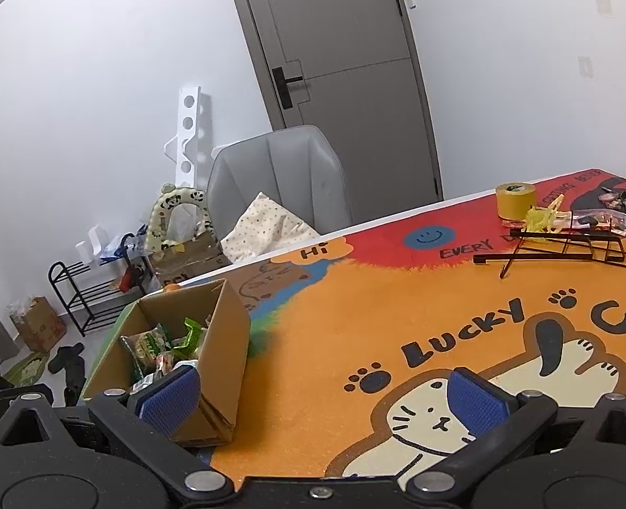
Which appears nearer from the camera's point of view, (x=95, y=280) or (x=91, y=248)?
(x=91, y=248)

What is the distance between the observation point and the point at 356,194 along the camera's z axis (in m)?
2.291

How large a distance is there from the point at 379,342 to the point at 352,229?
366 mm

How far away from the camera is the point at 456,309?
0.497 meters

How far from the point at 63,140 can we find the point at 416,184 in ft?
7.100

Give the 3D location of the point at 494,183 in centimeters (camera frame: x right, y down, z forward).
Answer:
(78.6, -31.6, 155.3)

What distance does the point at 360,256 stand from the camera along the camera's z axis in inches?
27.42

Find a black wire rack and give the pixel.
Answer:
(566, 245)

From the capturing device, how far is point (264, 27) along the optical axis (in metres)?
1.835

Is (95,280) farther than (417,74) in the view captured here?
Yes

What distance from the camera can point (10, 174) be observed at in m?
1.939

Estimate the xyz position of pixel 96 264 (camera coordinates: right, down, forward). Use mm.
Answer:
(-1281, 45, 2066)

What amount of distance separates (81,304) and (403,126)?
7.900ft

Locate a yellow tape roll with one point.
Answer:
[516, 200]

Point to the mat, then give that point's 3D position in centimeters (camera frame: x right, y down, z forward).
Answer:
[336, 328], at (3.2, 10.2, 53.3)

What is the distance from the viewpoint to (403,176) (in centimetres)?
226.4

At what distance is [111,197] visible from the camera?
2.116 metres

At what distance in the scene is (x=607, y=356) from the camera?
338 millimetres

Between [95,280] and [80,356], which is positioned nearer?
[80,356]

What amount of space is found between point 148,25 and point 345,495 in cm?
232.3
